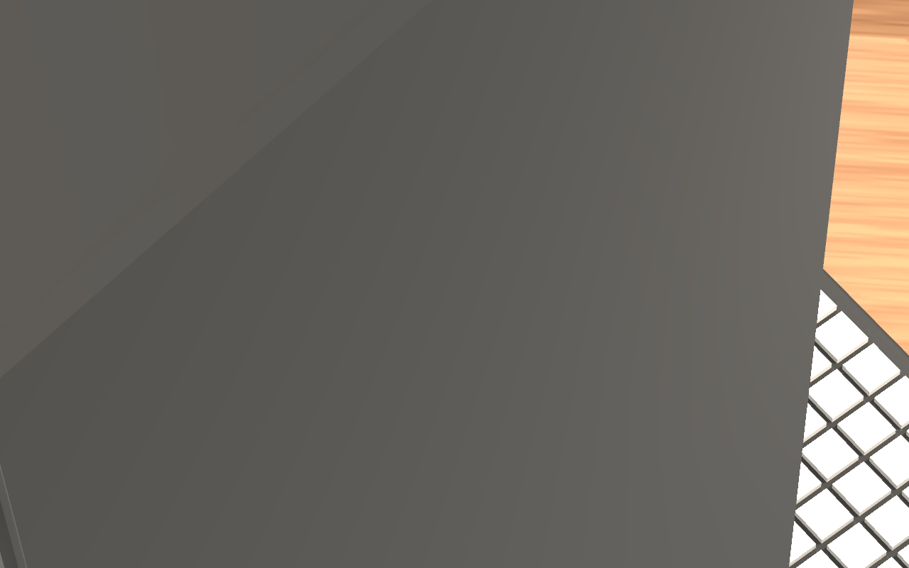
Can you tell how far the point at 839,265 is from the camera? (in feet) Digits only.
4.9

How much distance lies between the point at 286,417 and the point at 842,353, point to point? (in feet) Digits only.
1.9

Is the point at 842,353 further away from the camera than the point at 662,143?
yes

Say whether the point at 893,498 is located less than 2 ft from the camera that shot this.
no

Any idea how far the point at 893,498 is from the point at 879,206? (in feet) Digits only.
0.5

